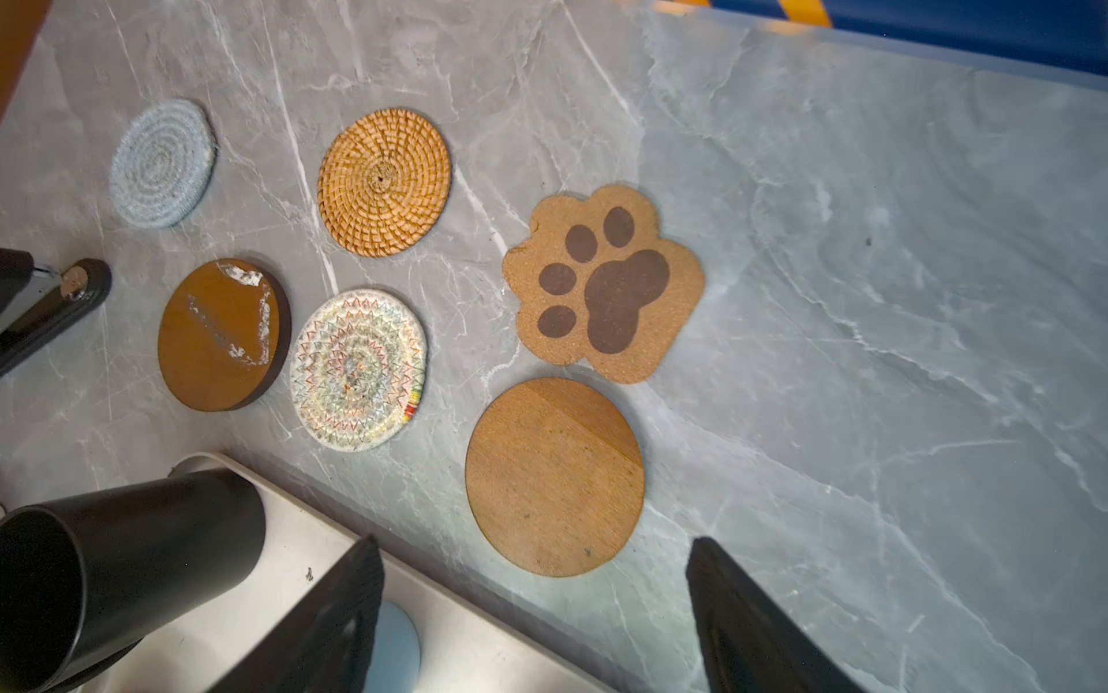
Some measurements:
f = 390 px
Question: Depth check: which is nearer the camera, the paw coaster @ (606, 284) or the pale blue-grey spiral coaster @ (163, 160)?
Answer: the paw coaster

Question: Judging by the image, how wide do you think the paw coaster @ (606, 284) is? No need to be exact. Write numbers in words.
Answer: eleven centimetres

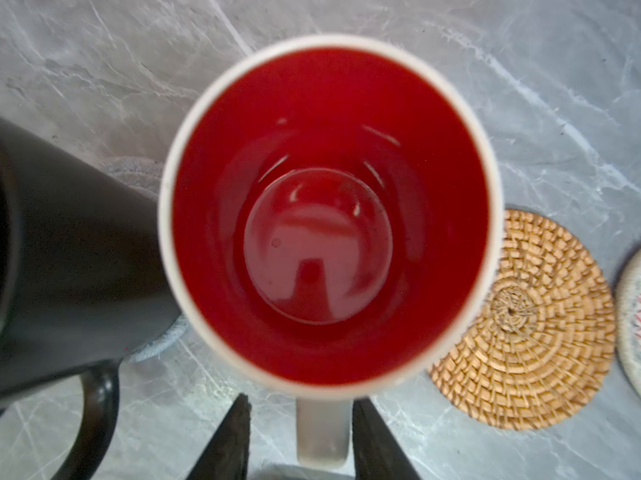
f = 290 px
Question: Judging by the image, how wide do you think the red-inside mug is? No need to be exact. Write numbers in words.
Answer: eight centimetres

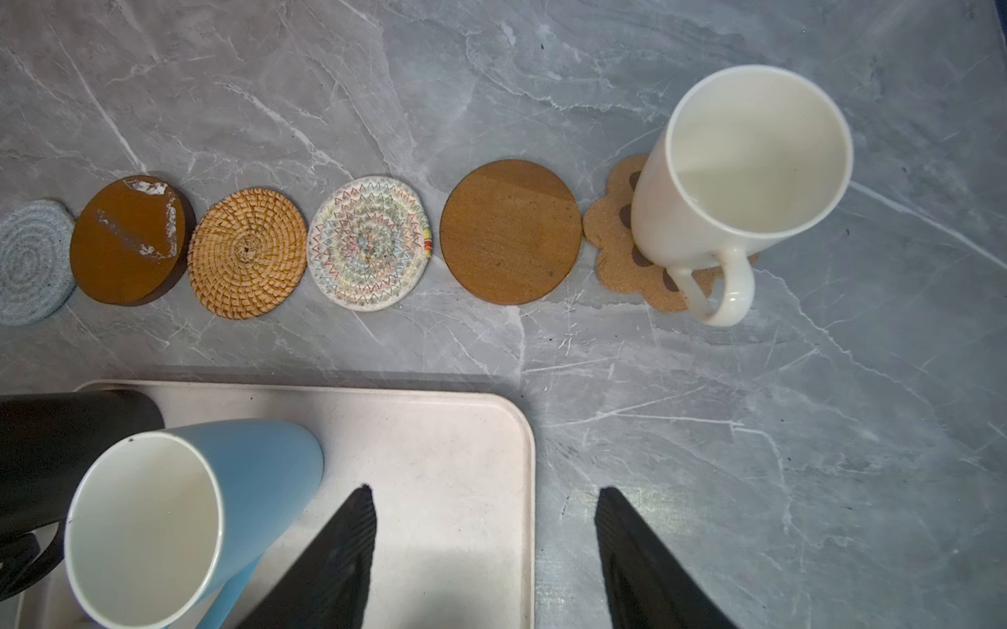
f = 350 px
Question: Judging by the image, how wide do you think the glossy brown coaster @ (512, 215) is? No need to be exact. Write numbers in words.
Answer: eleven centimetres

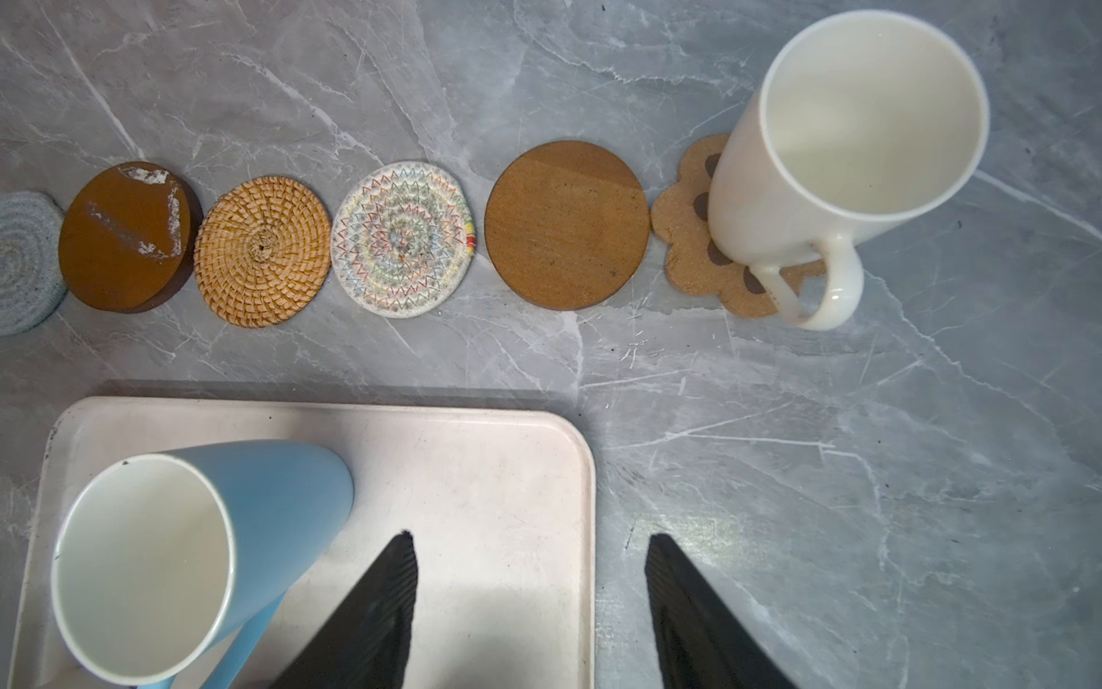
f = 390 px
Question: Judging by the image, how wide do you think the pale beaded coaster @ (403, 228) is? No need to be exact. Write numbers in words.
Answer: ten centimetres

